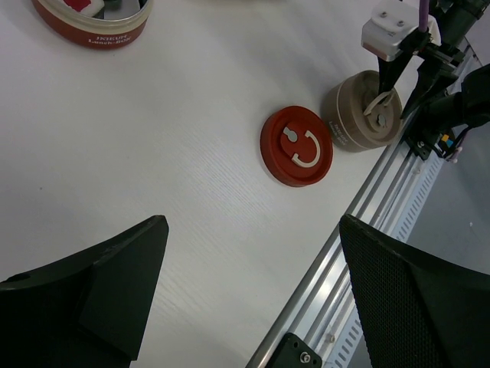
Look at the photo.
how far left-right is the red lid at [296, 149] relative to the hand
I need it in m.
0.063 right

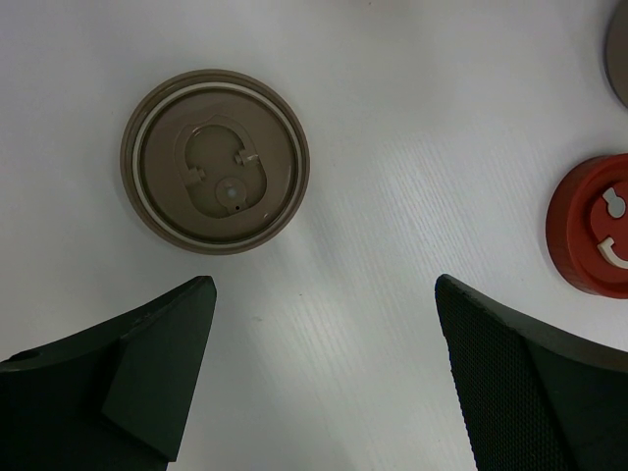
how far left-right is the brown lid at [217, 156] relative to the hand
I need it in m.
0.069 left

